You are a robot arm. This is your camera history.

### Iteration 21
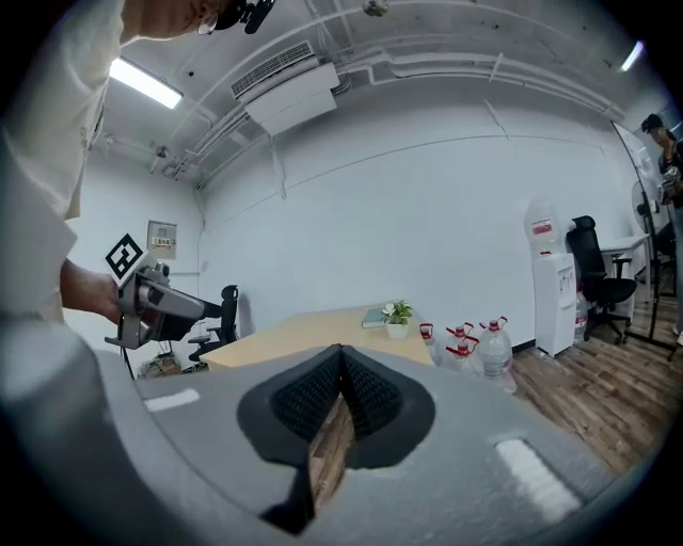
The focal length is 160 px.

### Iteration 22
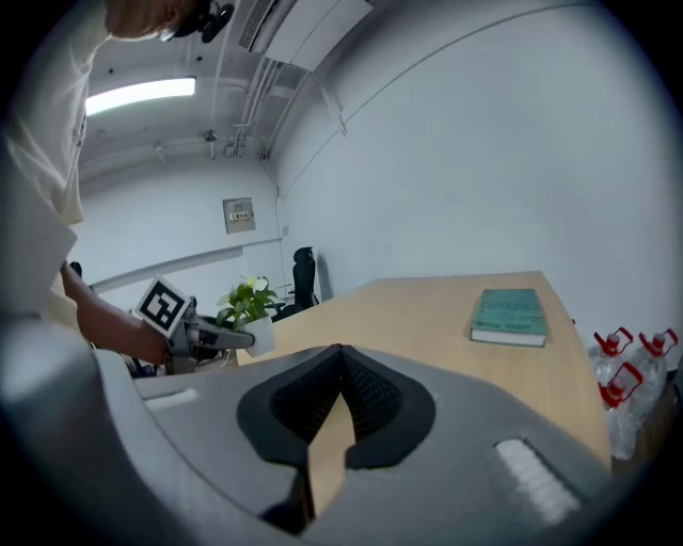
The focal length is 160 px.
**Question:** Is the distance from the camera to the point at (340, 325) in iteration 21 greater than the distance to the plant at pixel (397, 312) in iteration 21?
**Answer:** yes

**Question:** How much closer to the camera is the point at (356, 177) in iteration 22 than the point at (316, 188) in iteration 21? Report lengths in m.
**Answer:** 0.35 m

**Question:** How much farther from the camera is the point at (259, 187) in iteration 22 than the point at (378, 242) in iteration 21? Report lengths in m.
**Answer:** 0.94 m

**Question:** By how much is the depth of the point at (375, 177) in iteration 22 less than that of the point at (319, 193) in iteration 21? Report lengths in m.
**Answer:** 0.46 m

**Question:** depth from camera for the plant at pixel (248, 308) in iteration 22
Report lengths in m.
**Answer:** about 0.26 m

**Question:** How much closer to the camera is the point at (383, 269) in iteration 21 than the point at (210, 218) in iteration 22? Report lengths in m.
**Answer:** 0.59 m

